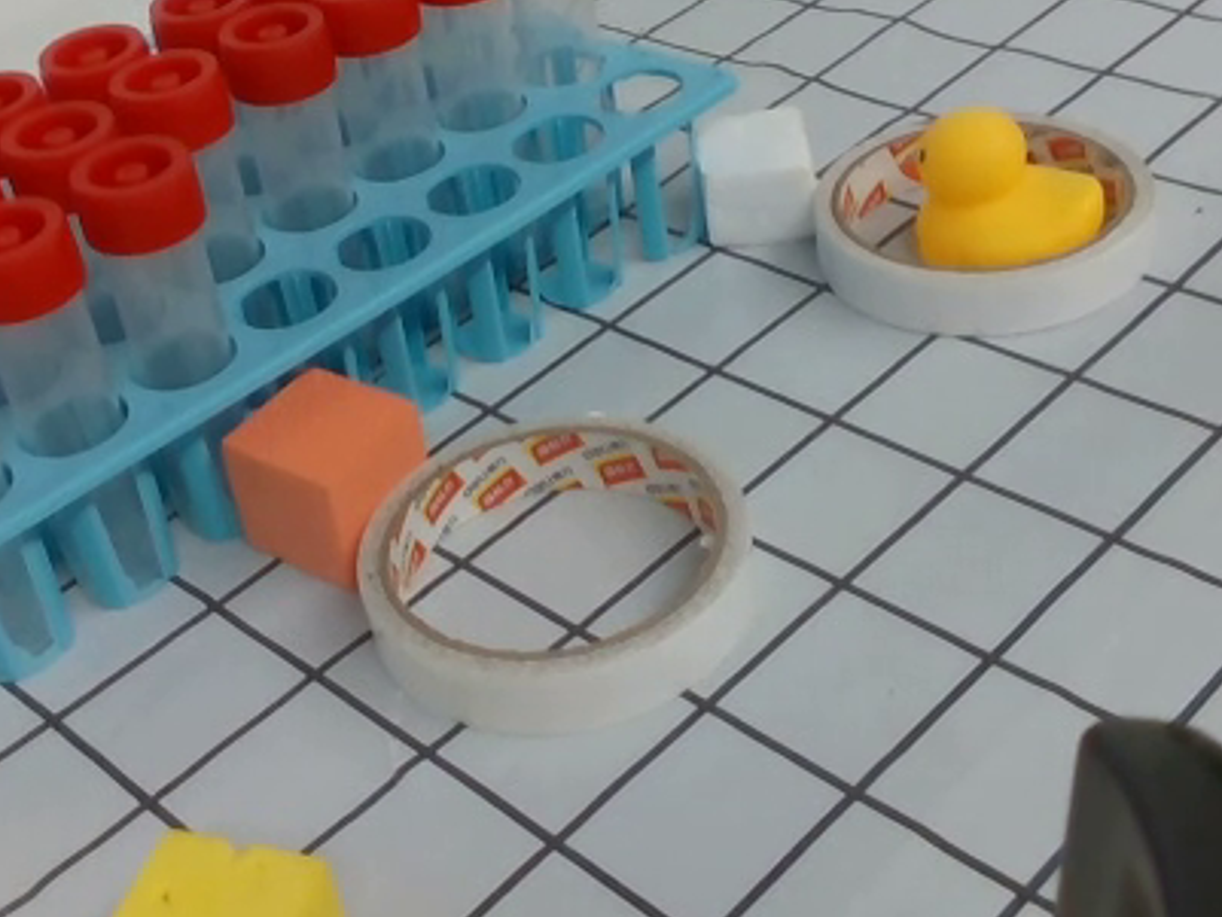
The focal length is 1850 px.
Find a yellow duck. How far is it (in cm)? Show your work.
Pixel: (994, 211)
Endpoints: (924, 188), (1098, 188)
Size in the image = 1098 - 924 = 174 px
Real size ≈ 4.7 cm
Depth = focal length · real size / size in the image = 1850 · 4.7 / 174 = 50.0 cm
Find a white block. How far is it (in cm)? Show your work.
Pixel: (757, 166)
Endpoints: (749, 115), (766, 241)
Size in the image = √((766 - 749)² + (241 - 115)²) = 127 px
Real size ≈ 3.9 cm
Depth = focal length · real size / size in the image = 1850 · 3.9 / 127 = 56.8 cm
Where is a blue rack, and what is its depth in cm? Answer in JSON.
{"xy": [446, 263], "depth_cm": 47.9}
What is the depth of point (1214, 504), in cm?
43.3
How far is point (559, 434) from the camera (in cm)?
46.6
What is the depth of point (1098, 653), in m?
0.400
